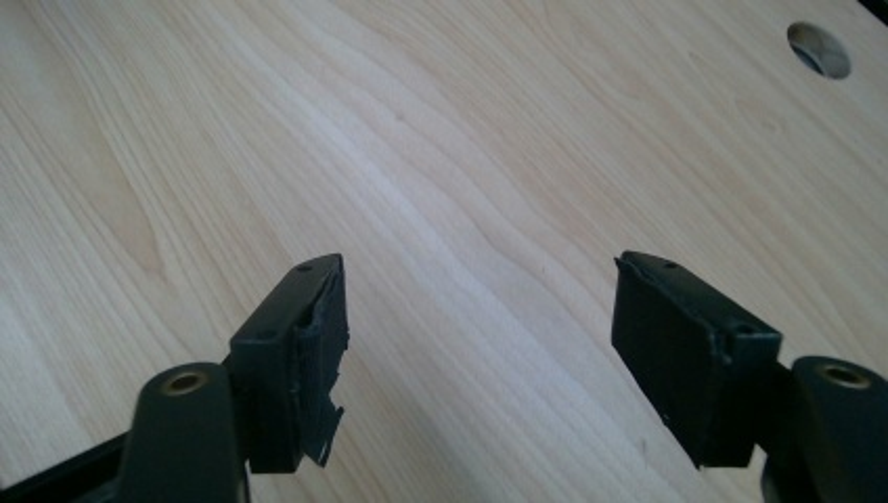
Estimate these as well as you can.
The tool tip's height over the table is 63 millimeters.
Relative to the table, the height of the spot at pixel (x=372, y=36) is 0 millimeters.
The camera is 164 millimeters above the table.
